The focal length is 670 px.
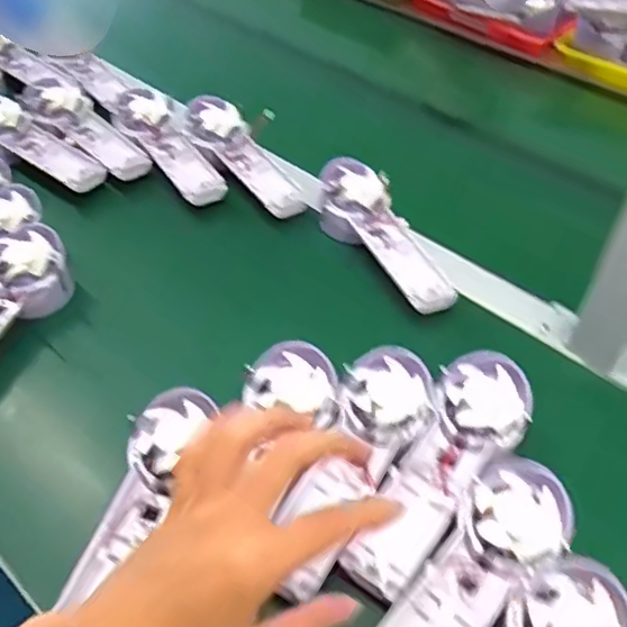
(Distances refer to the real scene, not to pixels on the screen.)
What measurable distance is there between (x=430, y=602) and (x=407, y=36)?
36.17 inches

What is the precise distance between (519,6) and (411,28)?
217mm

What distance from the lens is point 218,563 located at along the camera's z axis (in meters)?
0.293

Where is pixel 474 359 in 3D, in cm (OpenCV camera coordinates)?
(11.3, 3.2, 47.1)

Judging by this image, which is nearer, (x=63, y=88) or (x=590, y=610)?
(x=590, y=610)

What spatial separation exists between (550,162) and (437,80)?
225 mm

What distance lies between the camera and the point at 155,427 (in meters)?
0.439

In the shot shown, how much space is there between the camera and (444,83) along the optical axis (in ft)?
3.595

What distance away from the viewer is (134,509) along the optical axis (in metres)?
0.415

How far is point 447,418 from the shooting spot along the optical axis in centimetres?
45.9

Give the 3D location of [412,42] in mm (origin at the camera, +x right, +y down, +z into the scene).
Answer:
(159, -434, 1074)

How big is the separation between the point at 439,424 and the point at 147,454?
19.7 cm

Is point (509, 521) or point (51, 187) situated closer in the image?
point (509, 521)

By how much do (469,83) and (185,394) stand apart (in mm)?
832

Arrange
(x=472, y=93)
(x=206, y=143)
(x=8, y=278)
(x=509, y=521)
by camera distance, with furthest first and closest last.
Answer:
(x=472, y=93) > (x=206, y=143) > (x=8, y=278) > (x=509, y=521)

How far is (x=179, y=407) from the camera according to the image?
451 millimetres

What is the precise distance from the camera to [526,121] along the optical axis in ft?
3.506

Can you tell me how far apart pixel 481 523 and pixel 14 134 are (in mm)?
589

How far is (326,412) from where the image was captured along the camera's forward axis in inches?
17.95

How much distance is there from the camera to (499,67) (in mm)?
1041

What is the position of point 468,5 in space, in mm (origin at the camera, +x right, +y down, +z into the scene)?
(217, -434, 945)

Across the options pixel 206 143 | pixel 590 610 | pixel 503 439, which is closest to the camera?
pixel 590 610

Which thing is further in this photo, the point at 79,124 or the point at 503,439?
the point at 79,124
